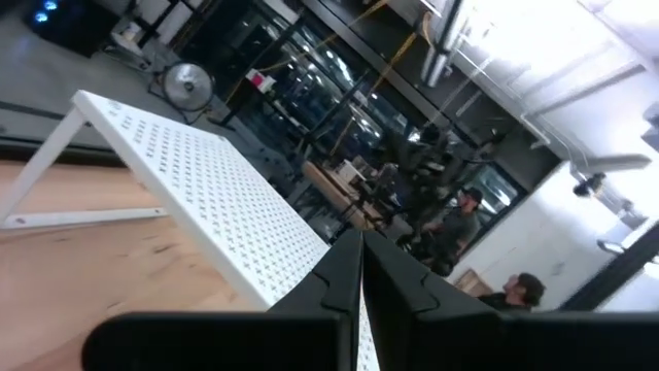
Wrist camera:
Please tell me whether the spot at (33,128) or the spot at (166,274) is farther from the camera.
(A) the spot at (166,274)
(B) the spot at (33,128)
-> (B) the spot at (33,128)
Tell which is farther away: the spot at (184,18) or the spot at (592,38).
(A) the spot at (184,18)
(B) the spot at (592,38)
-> (A) the spot at (184,18)
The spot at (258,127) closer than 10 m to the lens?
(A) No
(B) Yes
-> (B) Yes
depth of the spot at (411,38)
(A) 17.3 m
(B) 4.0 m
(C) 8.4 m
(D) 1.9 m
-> (B) 4.0 m
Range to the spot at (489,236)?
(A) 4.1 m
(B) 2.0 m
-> (A) 4.1 m
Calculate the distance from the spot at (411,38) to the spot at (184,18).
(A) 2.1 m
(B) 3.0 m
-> (B) 3.0 m
